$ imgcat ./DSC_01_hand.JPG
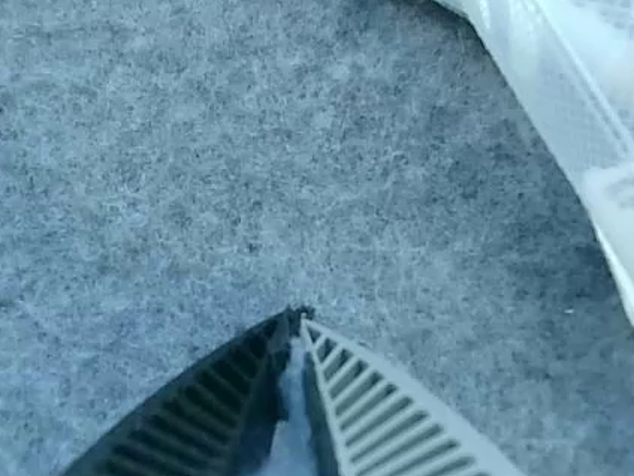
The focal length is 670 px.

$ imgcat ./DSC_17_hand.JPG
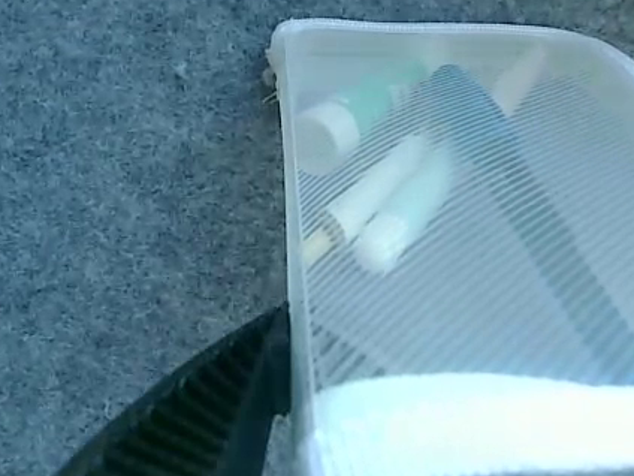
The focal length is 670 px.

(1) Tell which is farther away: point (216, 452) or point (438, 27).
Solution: point (438, 27)
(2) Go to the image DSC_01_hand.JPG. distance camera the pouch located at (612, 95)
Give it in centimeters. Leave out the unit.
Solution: 13.6
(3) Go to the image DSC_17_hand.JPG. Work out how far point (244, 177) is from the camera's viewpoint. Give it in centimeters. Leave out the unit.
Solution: 25.9
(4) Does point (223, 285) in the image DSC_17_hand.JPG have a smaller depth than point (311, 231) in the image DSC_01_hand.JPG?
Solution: No.
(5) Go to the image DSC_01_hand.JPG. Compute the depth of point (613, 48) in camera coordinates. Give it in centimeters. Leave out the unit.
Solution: 13.7
